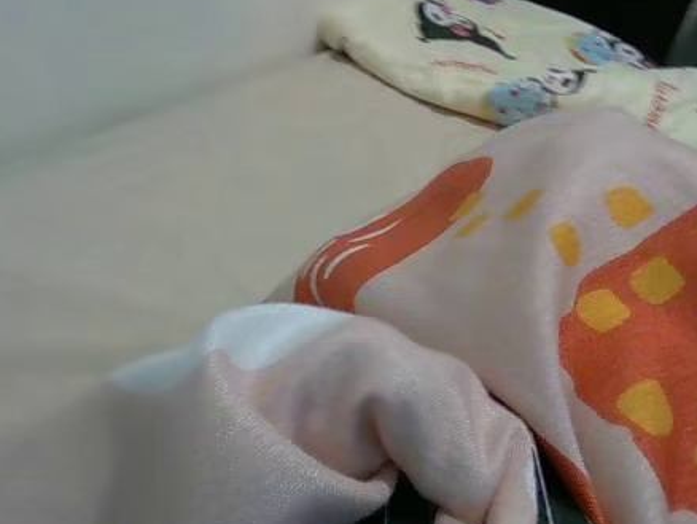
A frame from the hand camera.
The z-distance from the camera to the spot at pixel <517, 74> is 114.3 centimeters.
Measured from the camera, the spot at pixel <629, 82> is 108.9 centimeters away.
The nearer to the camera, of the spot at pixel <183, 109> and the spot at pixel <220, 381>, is the spot at pixel <220, 381>.
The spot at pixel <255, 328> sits 8.4 centimeters from the camera.
